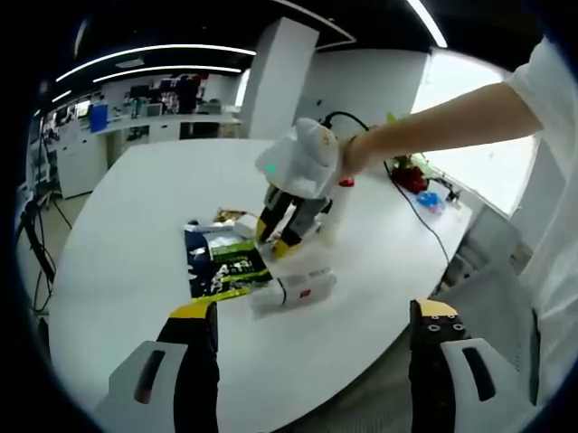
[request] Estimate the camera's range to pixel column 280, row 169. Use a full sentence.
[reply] In camera coordinates, pixel column 280, row 169 has a depth of 174 millimeters.
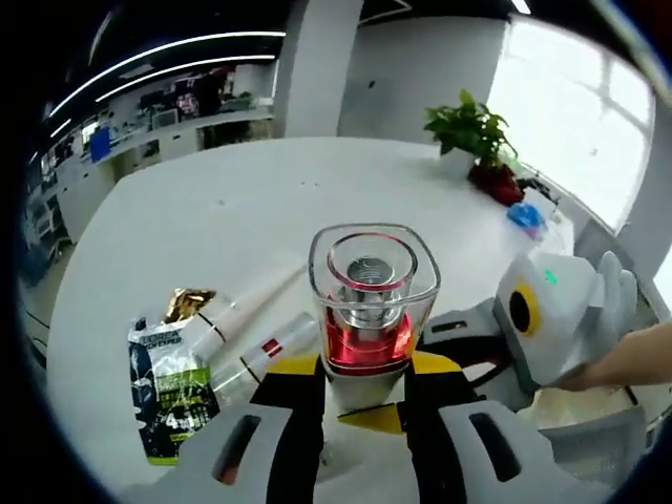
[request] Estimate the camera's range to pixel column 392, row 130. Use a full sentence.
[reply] In camera coordinates, pixel column 392, row 130 has a depth of 2511 millimeters.
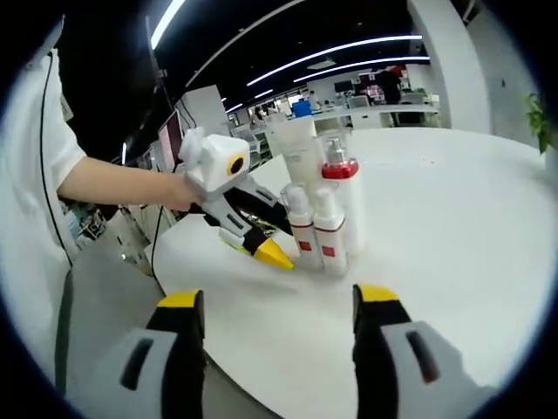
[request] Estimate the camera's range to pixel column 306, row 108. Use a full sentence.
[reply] In camera coordinates, pixel column 306, row 108 has a depth of 2644 millimeters.
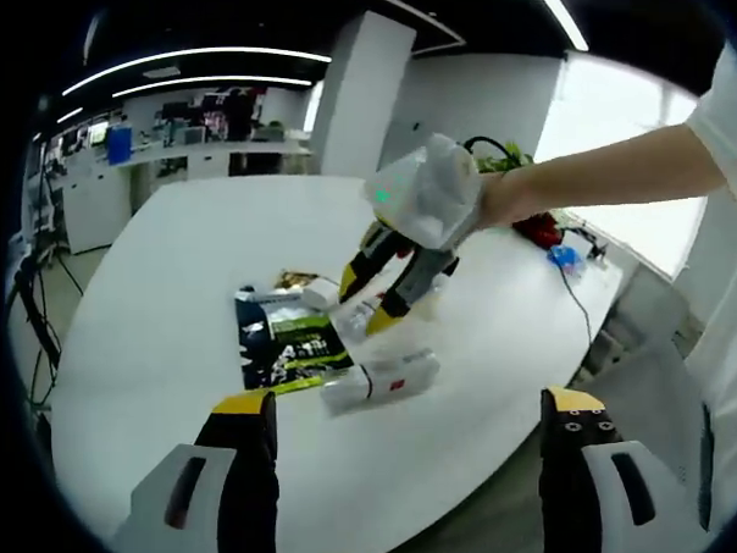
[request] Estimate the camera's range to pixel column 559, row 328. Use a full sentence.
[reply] In camera coordinates, pixel column 559, row 328 has a depth of 385 millimeters.
